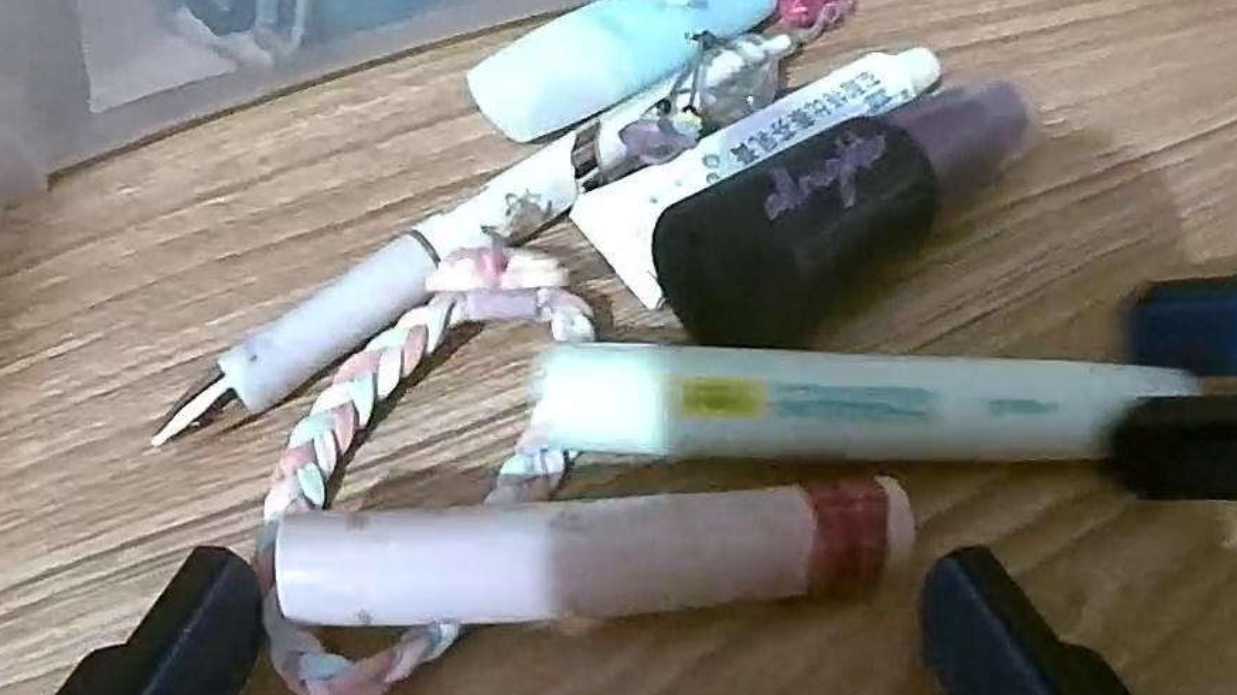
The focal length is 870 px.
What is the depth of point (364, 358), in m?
0.133
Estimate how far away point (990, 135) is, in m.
0.151
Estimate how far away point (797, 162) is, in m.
0.131
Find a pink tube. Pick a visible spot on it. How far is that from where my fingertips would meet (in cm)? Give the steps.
Where the fingertips would meet: pixel (591, 547), depth: about 13.1 cm
Pink tube: pixel (384, 568), depth: about 10.3 cm
Ahead = object depth - fingertip depth = 10.3 - 13.1 = -2.8 cm
Right of the fingertips: about -2.6 cm
Down from the fingertips: about -0.4 cm
Total distance = sqrt(ahead^2 + right^2 + down^2) = sqrt((-2.8)^2 + (-2.6)^2 + (-0.4)^2) = 3.8 cm
